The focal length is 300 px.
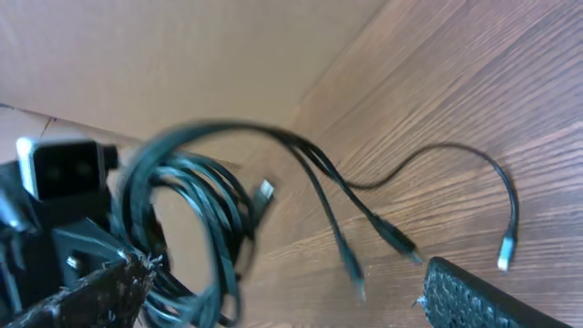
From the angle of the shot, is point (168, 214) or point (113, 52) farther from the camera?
point (168, 214)

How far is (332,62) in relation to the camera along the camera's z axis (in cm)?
68.3

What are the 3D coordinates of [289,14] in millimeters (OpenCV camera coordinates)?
(0, -292, 580)

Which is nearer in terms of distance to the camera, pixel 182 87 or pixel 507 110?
pixel 507 110

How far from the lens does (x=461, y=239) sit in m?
0.325

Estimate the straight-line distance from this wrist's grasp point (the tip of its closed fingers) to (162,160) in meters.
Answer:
0.100

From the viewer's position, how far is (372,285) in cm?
42.8

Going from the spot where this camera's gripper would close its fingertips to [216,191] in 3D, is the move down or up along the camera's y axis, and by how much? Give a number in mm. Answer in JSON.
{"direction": "up", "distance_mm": 20}

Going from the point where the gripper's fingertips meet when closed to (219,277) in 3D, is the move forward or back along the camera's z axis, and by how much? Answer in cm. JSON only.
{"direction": "forward", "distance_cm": 4.9}

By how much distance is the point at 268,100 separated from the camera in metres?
0.802

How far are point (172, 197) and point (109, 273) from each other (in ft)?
3.391

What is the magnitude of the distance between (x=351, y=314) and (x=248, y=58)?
1.822 feet

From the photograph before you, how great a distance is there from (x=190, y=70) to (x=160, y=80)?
95 millimetres

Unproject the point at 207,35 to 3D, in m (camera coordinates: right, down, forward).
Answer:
(-0.173, -0.269, 0.623)

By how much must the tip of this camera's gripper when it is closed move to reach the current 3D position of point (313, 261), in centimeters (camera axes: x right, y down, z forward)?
(4.8, 15.7, 47.9)

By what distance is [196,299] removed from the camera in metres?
0.156

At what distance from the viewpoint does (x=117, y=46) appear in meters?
0.650

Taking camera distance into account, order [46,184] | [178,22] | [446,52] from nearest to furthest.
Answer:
[46,184] < [446,52] < [178,22]

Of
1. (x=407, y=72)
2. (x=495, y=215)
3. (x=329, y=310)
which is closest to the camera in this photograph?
(x=495, y=215)

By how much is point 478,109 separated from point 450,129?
0.039 metres

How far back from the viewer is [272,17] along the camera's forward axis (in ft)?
1.923

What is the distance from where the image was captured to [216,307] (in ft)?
0.476

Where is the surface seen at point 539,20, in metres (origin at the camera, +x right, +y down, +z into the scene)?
(0.258, -0.146, 0.302)

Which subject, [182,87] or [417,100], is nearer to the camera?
[417,100]

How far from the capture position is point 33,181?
7.63 inches

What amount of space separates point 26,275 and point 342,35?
0.618m

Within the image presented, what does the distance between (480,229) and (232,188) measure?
0.934 feet
